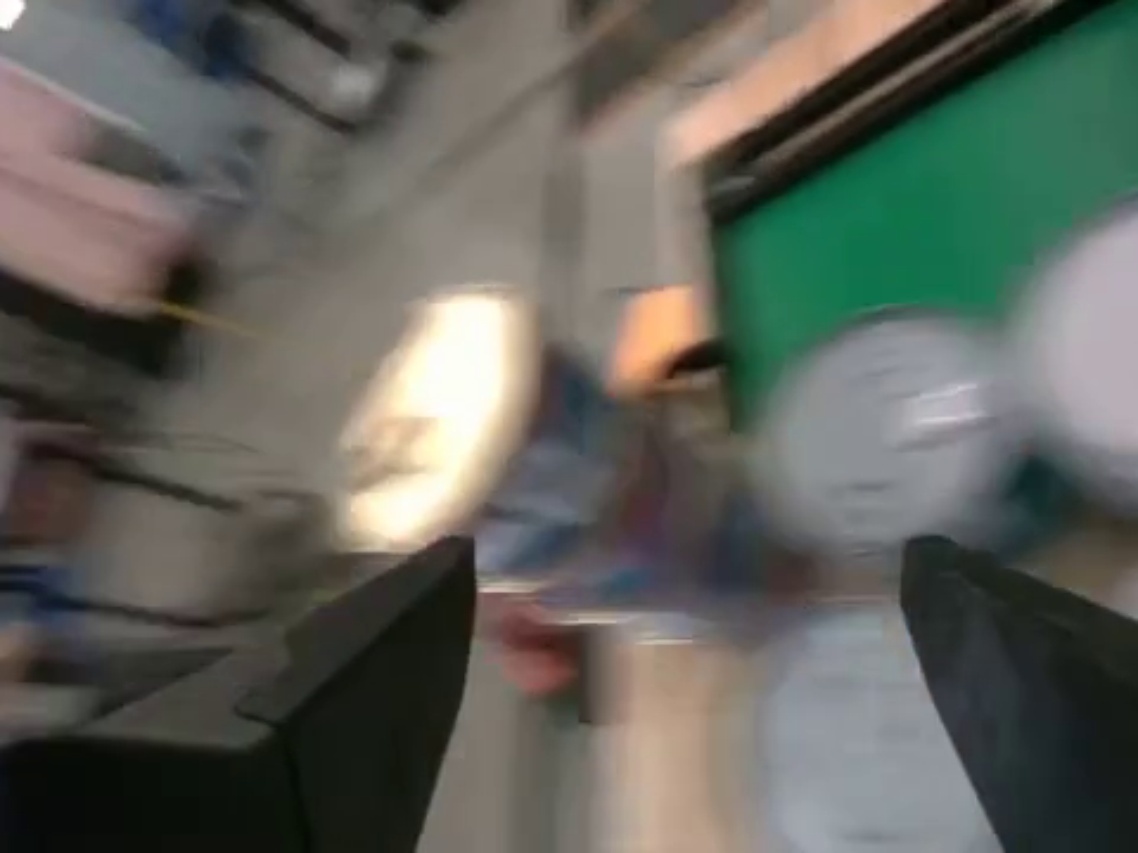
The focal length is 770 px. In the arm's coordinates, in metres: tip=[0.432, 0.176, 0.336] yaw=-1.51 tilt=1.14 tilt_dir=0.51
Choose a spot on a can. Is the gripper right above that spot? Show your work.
Can: pixel (887, 439)
Where the gripper would land: (1032, 726)
Error right in the image ≈ -0.017 m
Error up in the image ≈ 0.090 m
Image right, in the arm's axes = (cos(yaw), sin(yaw)) = (cos(-1.51), sin(-1.51)) = (0.061, -0.998)
Image up, in the arm's axes = (-sin(yaw), cos(yaw)) = (0.998, 0.061)
Move = error right × image right + error up × image up = -0.017 × (0.061, -0.998) + 0.090 × (0.998, 0.061) = (0.089, 0.022) m
New position = tip + move = (0.432, 0.176) + (0.089, 0.022) = (0.521, 0.198) m
Distance to move = √(0.089² + 0.022²) = 0.092 m
Lined up (within 0.02 m)? 0.092 ≥ 0.02, so no
